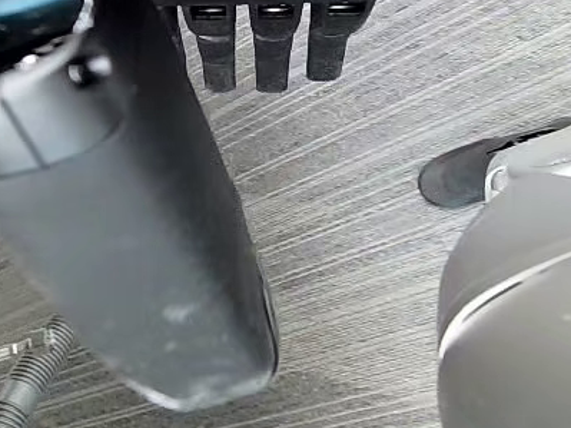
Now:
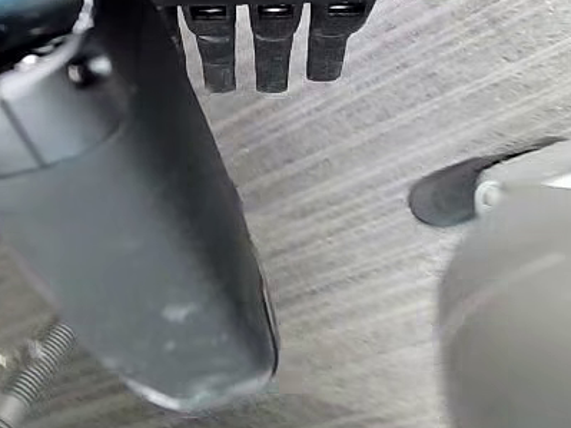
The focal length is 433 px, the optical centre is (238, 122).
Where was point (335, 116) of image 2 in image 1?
[343, 99]
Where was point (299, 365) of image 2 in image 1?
[307, 345]
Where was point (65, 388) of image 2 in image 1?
[72, 372]
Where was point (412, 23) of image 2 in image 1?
[423, 1]
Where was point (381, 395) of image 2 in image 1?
[390, 376]
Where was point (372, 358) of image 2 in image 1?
[381, 340]
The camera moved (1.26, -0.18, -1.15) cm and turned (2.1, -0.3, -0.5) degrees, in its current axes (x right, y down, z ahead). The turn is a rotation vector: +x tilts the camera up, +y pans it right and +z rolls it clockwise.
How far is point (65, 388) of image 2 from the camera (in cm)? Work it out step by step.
In image 1: (72, 372)
Lens distortion: small
Without the rotation = (72, 372) rotated by (-2.1, 0.3, 0.5) degrees = (69, 392)
Disparity in x = 69 - 65 = 4 px, too small to triangulate
Depth: about 75.4 cm
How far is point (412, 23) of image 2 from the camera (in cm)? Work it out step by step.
In image 1: (423, 1)
Lens distortion: small
Without the rotation = (423, 1) rotated by (-2.1, 0.3, 0.5) degrees = (425, 19)
Disparity in x = 425 - 412 = 13 px
Pixels from centre = 425 - 238 = 187 px
Depth = (focal length * move right - pixels from centre * move ahead) / disparity = (433 * 1.26 - 187 * (-1.15)) / 13 = (545.58 - (-215.05)) / 13 = 760.63 / 13 = 58.5 cm
